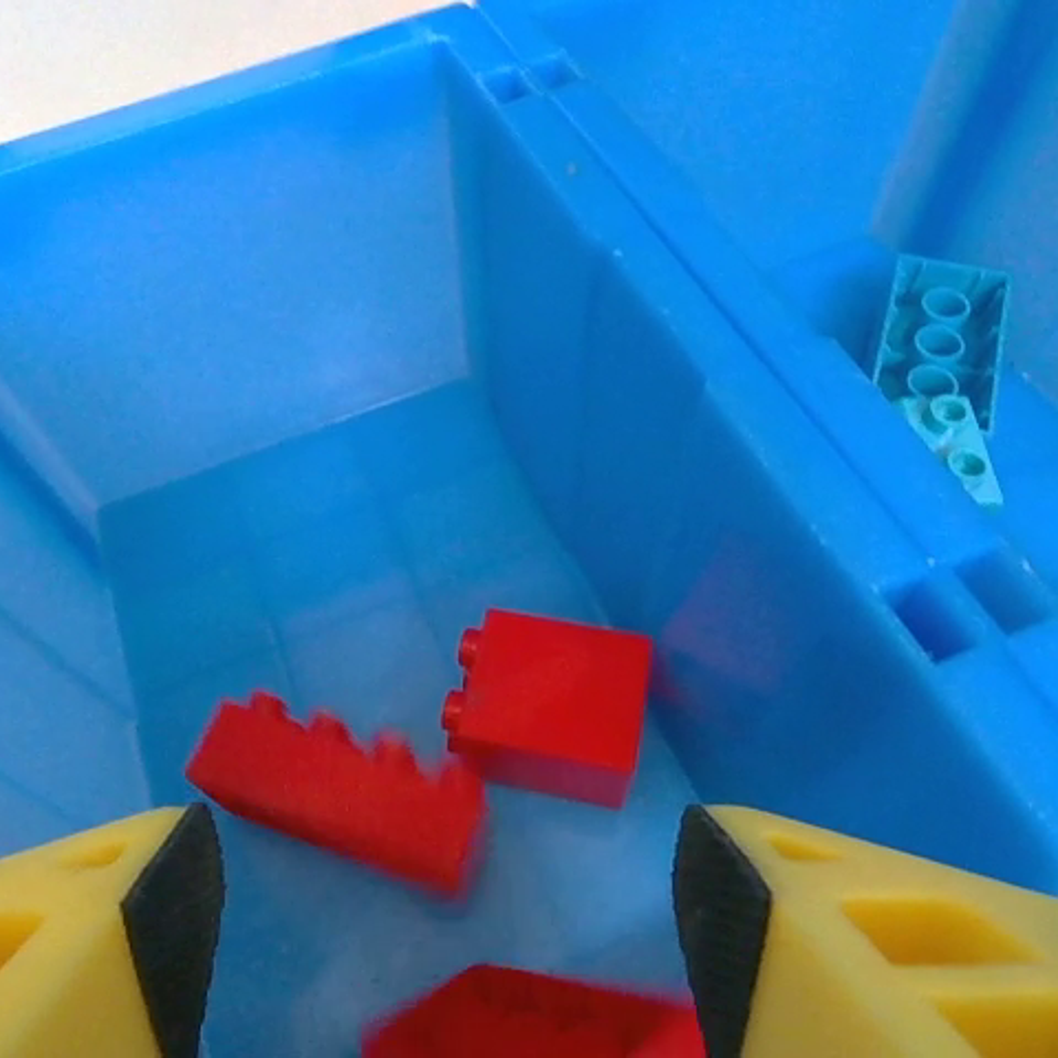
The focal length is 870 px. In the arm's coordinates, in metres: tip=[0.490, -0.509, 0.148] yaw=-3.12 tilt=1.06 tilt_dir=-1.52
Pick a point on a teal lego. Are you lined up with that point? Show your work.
Teal lego: pixel (946, 371)
Spot straight below the gripper: (479, 971)
Error right in the image ≈ 0.135 m
Error up in the image ≈ 0.145 m
Image right, in the arm's axes = (cos(yaw), sin(yaw)) = (cos(-3.12), sin(-3.12)) = (-1.000, -0.022)
Image up, in the arm's axes = (-sin(yaw), cos(yaw)) = (0.022, -1.000)
Move = error right · image right + error up · image up = 0.135 · (-1.000, -0.022) + 0.145 · (0.022, -1.000) = (-0.132, -0.148) m
New position = tip + move = (0.490, -0.509) + (-0.132, -0.148) = (0.358, -0.657) m
Distance to move = √((-0.132)² + (-0.148)²) = 0.198 m
Lined up (within 0.02 m)? 0.198 ≥ 0.02, so no
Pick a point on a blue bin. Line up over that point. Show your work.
Blue bin: pixel (719, 441)
Spot straight below the gripper: (479, 971)
Error right in the image ≈ 0.043 m
Error up in the image ≈ 0.064 m
Image right, in the arm's axes = (cos(yaw), sin(yaw)) = (cos(-3.12), sin(-3.12)) = (-1.000, -0.022)
Image up, in the arm's axes = (-sin(yaw), cos(yaw)) = (0.022, -1.000)
Move = error right · image right + error up · image up = 0.043 · (-1.000, -0.022) + 0.064 · (0.022, -1.000) = (-0.042, -0.065) m
New position = tip + move = (0.490, -0.509) + (-0.042, -0.065) = (0.448, -0.574) m
Distance to move = √((-0.042)² + (-0.065)²) = 0.077 m
Lined up already (within 0.02 m)? 0.077 ≥ 0.02, so no
